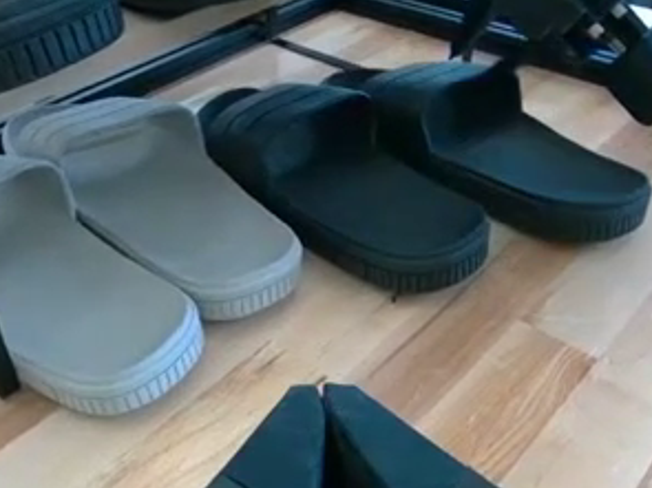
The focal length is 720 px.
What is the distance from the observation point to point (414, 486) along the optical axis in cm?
6.9

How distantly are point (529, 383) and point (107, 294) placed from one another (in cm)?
21.5

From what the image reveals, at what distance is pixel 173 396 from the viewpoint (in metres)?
0.34

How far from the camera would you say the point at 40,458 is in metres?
0.31

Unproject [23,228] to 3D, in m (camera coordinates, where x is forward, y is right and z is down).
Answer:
(0.395, -0.173, -0.009)

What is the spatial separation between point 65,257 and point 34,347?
6.9 centimetres

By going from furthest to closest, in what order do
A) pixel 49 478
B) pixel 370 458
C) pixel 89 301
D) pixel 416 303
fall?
pixel 416 303 → pixel 89 301 → pixel 49 478 → pixel 370 458

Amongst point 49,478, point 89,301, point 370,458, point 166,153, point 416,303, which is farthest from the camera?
point 166,153

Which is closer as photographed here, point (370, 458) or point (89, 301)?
point (370, 458)

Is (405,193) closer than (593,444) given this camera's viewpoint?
No

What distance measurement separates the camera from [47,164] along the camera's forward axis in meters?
0.40

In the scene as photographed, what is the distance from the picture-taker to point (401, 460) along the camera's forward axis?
0.08 metres

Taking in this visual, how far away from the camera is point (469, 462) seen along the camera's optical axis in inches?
12.46

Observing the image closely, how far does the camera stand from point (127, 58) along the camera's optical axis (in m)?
0.30

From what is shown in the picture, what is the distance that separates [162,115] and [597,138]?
0.32 m

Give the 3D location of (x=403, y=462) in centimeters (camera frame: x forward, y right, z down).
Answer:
(7.5, 0.8, 2.3)

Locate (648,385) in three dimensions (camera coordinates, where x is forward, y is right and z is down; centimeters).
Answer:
(35.8, 15.6, 6.9)

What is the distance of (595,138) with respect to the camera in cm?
55.4

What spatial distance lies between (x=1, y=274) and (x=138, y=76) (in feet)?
0.92

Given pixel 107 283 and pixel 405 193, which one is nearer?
pixel 107 283

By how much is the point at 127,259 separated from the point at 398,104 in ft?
0.69

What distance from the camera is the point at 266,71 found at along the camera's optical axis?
0.64m

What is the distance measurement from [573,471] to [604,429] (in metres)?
0.03
